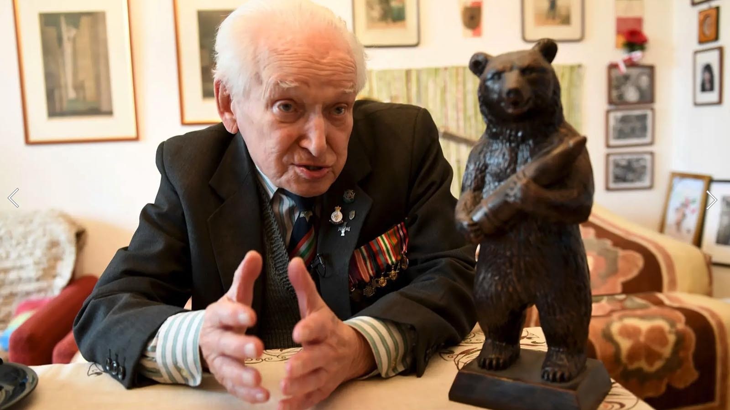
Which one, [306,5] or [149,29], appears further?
[149,29]

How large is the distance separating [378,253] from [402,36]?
196 centimetres

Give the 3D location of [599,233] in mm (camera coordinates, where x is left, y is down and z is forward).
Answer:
(-1000, 124, 2488)

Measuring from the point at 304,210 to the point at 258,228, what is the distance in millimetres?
93

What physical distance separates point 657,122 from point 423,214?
2404 mm

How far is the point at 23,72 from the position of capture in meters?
2.73

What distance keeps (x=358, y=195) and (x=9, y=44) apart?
2.41m

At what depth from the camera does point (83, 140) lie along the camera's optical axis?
2.78 metres

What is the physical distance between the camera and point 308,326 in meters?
0.70

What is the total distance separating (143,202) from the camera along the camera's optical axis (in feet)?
9.34

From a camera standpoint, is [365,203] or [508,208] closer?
[508,208]

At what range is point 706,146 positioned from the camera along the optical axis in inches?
107

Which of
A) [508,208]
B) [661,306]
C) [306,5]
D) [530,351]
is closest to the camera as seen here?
[508,208]

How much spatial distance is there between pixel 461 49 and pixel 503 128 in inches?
90.6

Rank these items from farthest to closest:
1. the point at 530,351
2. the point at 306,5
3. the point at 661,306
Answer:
the point at 661,306, the point at 306,5, the point at 530,351

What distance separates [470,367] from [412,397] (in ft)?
0.28

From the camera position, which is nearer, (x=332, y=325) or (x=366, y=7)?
(x=332, y=325)

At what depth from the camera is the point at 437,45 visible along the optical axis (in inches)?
112

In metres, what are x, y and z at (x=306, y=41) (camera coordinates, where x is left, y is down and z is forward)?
(0.09, -0.27, 0.95)

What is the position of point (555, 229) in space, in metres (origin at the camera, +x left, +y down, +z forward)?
(-0.22, 0.03, 0.67)

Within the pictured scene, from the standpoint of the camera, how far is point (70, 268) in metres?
2.60

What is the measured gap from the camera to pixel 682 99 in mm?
2910

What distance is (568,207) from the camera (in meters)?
0.63
